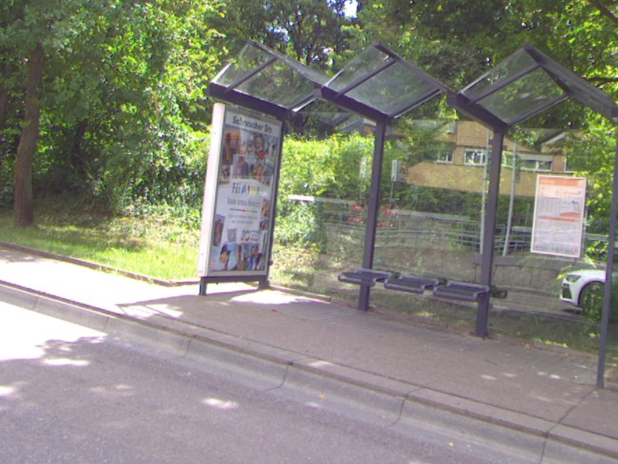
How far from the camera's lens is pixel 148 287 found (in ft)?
29.4

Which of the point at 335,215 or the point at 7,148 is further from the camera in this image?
the point at 7,148

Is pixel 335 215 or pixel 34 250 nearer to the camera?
pixel 34 250

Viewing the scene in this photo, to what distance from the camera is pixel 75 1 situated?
1088 cm

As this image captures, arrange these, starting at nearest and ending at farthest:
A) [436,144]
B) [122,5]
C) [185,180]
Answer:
[122,5] → [436,144] → [185,180]

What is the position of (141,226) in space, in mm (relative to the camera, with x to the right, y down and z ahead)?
(-3625, -124, 15936)

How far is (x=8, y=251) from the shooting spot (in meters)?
10.4

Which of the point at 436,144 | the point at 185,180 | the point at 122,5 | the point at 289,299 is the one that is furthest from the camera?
the point at 185,180

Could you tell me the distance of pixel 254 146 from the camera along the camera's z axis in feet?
30.4

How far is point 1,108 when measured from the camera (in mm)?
17052

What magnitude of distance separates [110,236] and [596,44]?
378 inches

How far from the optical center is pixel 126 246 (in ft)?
43.8

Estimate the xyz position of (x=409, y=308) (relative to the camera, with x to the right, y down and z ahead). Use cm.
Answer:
(147, 107, 1078)

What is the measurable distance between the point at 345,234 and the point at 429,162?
283cm

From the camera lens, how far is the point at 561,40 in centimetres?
1179

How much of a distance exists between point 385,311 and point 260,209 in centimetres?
227

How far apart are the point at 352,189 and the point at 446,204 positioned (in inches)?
84.4

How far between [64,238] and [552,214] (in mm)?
8573

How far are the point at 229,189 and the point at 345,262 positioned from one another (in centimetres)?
465

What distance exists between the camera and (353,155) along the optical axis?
56.8ft

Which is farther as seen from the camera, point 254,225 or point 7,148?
point 7,148

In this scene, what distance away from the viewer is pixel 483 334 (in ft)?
27.3

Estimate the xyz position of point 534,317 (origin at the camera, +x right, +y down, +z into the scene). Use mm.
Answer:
(3224, 1155, 10550)
